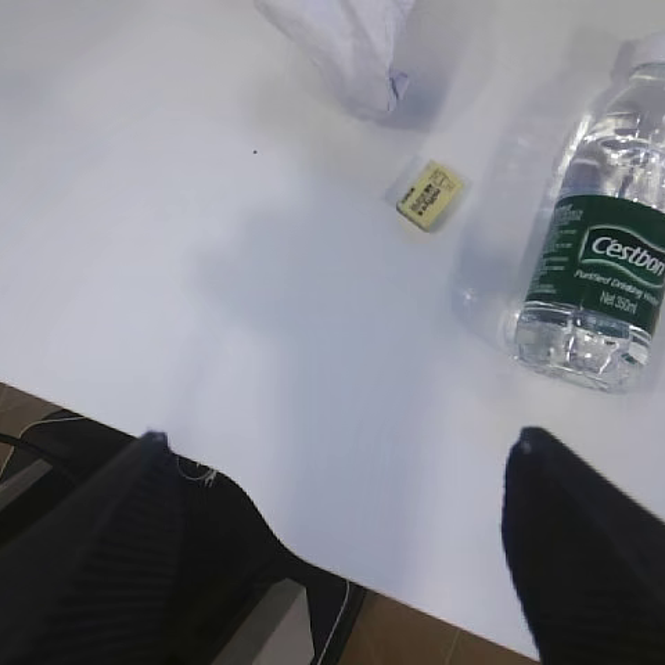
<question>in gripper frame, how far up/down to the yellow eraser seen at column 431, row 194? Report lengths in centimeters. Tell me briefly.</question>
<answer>You'd move 2.3cm down.</answer>
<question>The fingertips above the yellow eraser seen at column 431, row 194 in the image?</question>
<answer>No.</answer>
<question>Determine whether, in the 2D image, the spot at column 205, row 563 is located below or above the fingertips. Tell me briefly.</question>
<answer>In the 2D image, the spot at column 205, row 563 is below the fingertips.</answer>
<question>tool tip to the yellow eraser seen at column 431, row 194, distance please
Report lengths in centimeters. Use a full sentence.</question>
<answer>The gap between the jaw tips and the yellow eraser seen at column 431, row 194 is about 26.1cm.</answer>
